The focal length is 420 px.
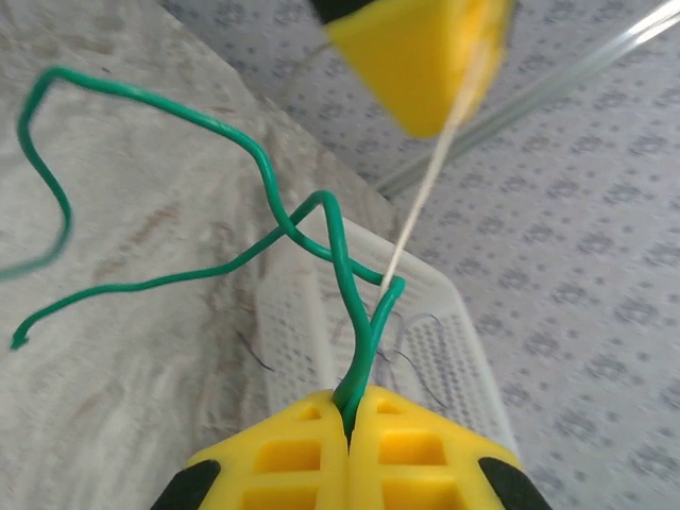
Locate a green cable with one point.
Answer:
[361, 319]

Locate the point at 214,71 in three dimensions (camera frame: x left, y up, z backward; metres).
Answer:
(0.171, 0.247, -0.554)

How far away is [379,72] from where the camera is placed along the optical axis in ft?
0.35

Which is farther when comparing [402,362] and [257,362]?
[402,362]

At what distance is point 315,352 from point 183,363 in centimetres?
10.8

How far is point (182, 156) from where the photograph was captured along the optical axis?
1.399ft

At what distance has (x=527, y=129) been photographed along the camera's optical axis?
779mm

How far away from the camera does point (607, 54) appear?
2.332ft

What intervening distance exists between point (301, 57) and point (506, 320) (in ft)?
1.77

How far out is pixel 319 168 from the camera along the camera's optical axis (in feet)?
2.22

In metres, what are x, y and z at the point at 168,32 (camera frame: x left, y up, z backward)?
(0.216, 0.278, -0.512)

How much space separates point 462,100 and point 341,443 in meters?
0.09

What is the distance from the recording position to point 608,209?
630 mm

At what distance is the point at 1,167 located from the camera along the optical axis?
27.7 centimetres

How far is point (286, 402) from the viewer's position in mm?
333

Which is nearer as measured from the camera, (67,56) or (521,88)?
(67,56)

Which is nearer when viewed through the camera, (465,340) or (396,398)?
(396,398)

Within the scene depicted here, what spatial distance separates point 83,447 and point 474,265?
637 millimetres
